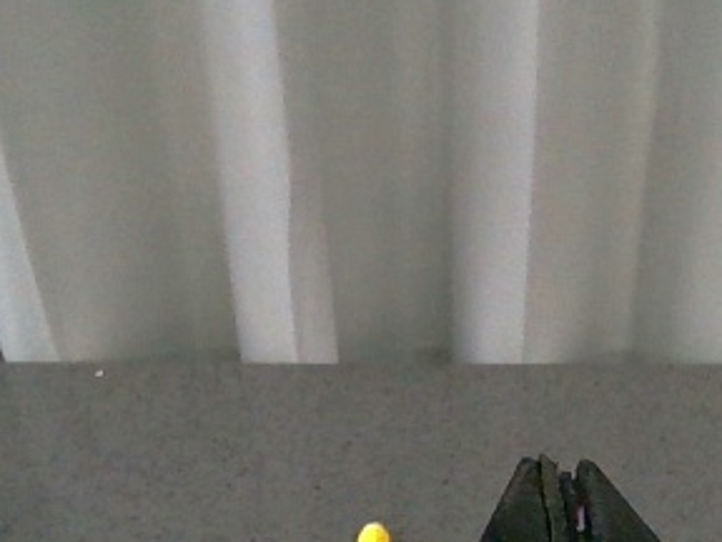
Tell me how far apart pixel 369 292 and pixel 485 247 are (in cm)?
9.5

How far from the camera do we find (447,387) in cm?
60.9

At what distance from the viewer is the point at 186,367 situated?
64.7cm

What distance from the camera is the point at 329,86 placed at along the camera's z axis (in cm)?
57.2

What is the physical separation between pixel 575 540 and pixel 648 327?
600mm

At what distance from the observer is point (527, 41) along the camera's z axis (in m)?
0.514

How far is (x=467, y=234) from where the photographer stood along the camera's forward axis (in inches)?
23.62

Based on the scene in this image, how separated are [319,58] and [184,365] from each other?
218mm

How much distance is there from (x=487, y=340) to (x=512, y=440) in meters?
0.084

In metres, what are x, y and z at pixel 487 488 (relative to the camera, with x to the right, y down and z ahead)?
(0.067, 0.115, 0.525)

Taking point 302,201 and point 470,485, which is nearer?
point 470,485

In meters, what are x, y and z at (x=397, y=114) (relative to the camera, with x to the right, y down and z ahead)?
(0.023, -0.094, 0.600)

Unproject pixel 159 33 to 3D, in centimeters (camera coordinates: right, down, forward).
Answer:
(-11.7, -13.9, 59.5)

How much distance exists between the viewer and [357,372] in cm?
63.2

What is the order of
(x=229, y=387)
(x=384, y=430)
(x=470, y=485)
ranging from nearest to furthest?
1. (x=470, y=485)
2. (x=384, y=430)
3. (x=229, y=387)

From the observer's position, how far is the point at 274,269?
2.027 feet

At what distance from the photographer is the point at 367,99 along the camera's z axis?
589mm

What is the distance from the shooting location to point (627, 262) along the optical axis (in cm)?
63.8

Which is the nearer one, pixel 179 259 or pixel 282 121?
pixel 282 121

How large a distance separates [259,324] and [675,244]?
269mm

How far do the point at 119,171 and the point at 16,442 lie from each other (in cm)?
17.0

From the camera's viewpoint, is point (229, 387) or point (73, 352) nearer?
point (229, 387)

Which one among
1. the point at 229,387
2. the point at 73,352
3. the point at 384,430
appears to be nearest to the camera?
the point at 384,430
